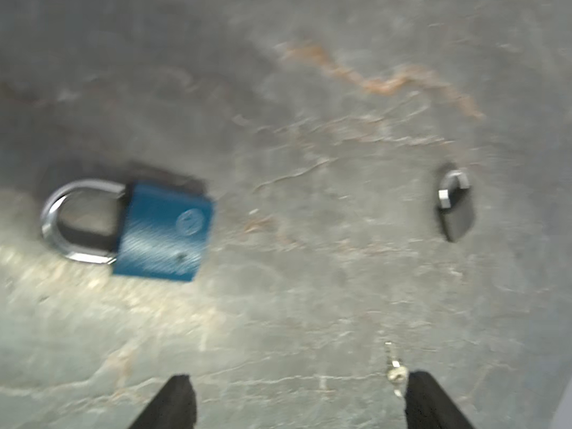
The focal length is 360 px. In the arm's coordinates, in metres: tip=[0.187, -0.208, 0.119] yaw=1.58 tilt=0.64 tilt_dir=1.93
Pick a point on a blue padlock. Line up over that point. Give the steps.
Blue padlock: pixel (163, 232)
Going straight down, the gripper lands at: (183, 273)
Gap right in the picture ~ -0.007 m
Gap up in the picture ~ 0.019 m
Picture right, in the arm's axes = (cos(yaw), sin(yaw)) = (cos(1.58), sin(1.58)) = (-0.009, 1.000)
Picture up, in the arm's axes = (-sin(yaw), cos(yaw)) = (-1.000, -0.009)
Move = gap right * picture right + gap up * picture up = -0.007 * (-0.009, 1.000) + 0.019 * (-1.000, -0.009) = (-0.019, -0.007) m
New position = tip + move = (0.187, -0.208) + (-0.019, -0.007) = (0.168, -0.215) m
Distance to move = sqrt((-0.019)**2 + (-0.007)**2) = 0.02025 m
Lined up already (within 0.02 m)? 0.02025 >= 0.02, so no
